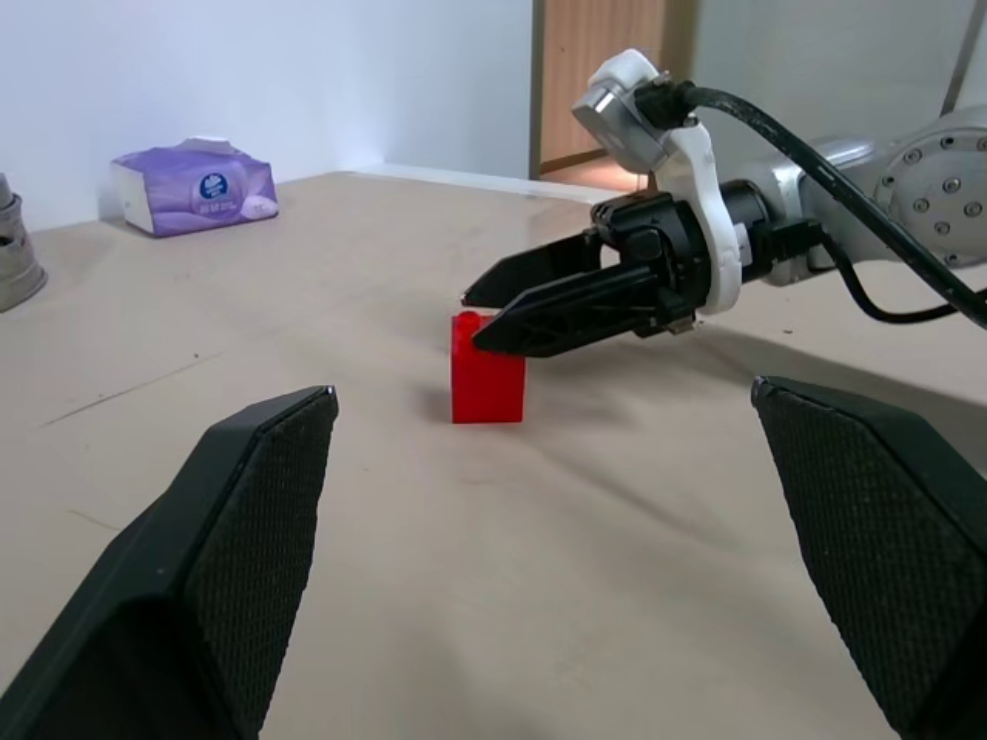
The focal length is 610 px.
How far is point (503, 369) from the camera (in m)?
0.255
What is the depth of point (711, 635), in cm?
16.7
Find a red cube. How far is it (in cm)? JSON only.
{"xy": [485, 370], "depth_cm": 25.5}
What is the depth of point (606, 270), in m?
0.247
